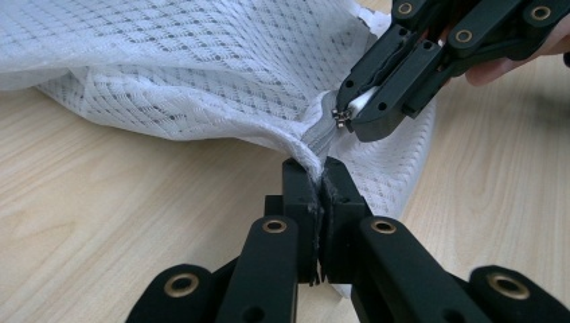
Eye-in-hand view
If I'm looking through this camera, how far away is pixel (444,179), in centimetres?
18.4
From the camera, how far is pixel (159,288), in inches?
2.2
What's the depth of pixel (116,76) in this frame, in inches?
5.7
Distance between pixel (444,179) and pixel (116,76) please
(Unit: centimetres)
19.7
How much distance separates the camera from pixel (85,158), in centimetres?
15.4
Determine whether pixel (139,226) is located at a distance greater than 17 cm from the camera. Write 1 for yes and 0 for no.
0
